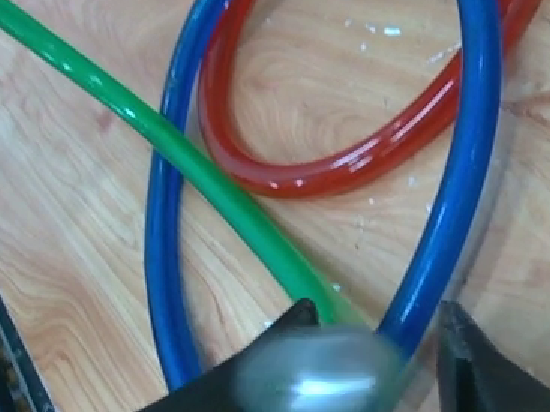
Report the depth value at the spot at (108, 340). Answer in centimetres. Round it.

30 centimetres

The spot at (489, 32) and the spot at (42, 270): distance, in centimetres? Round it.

28 centimetres

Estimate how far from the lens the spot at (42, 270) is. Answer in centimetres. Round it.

37 centimetres

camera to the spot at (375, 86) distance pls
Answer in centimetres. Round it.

23 centimetres

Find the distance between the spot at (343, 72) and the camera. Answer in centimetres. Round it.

25 centimetres

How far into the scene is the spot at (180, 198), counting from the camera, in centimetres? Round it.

29 centimetres

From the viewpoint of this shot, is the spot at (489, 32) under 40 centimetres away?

Yes

